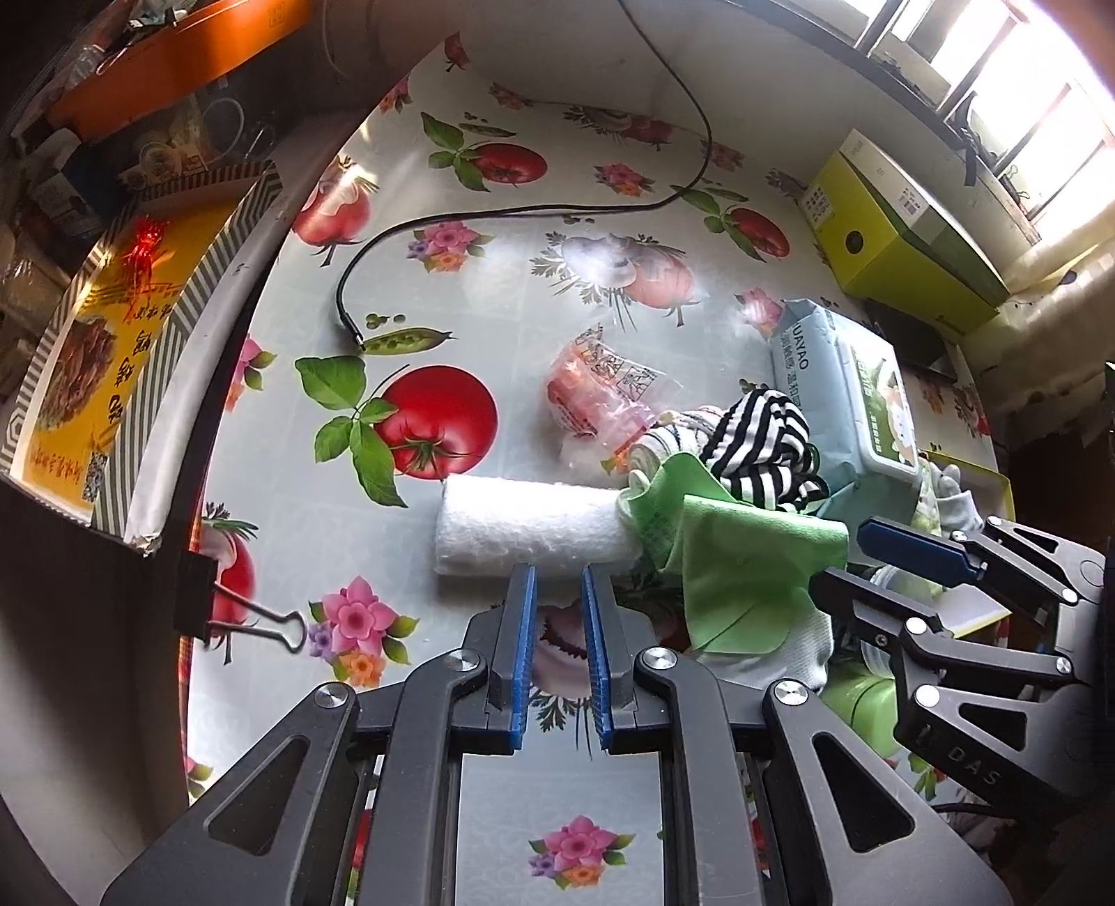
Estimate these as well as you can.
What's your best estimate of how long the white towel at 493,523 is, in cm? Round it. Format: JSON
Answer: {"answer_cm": 9}
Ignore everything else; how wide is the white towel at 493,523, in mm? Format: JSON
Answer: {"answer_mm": 41}
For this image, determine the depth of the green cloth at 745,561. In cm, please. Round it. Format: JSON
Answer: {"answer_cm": 18}
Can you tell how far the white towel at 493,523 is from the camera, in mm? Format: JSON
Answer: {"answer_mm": 196}
